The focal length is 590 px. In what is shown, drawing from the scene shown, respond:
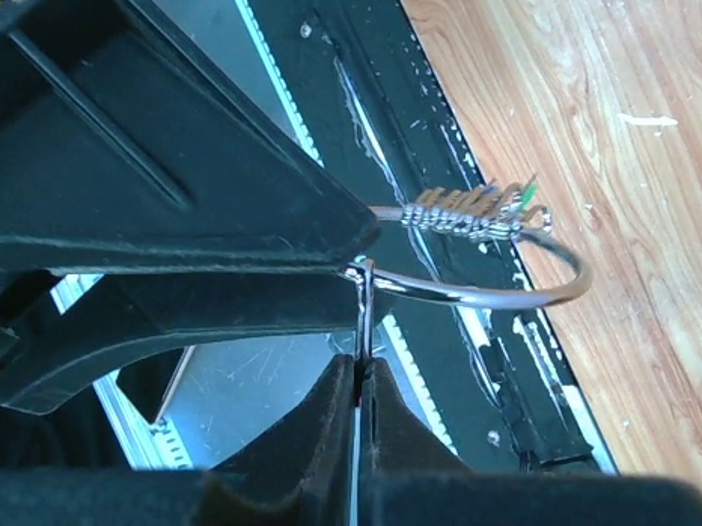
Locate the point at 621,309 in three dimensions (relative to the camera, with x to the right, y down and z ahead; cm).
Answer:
(18.1, 3.1, 38.0)

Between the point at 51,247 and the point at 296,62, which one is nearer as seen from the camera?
the point at 51,247

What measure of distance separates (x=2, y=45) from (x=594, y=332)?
1.219 ft

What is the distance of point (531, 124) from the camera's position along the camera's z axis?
392 mm

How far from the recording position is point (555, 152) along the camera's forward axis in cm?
38.7

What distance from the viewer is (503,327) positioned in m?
0.429

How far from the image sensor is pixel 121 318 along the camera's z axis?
0.570 ft

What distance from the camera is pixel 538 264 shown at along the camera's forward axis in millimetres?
407

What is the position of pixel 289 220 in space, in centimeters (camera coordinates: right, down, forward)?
(-1.2, -0.8, 11.4)

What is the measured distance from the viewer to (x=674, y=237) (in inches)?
13.93

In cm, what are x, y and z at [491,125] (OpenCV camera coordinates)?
(9.8, -9.5, 40.8)

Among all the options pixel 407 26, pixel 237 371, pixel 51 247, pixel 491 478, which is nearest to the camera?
pixel 491 478

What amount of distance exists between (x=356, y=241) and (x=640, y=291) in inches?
12.57

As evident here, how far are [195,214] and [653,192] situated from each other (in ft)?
1.070

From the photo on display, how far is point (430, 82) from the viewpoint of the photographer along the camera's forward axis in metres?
0.428

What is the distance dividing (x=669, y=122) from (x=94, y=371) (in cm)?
33.6

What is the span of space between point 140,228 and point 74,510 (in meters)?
0.091

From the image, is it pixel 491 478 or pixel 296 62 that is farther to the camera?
pixel 296 62

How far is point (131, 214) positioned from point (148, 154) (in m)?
0.014

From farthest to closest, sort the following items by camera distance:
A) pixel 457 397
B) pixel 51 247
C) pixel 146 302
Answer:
pixel 457 397, pixel 146 302, pixel 51 247

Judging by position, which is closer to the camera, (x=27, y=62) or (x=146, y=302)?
(x=27, y=62)

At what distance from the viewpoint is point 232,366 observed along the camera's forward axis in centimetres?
60.4

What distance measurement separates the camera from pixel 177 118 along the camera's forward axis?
0.413ft
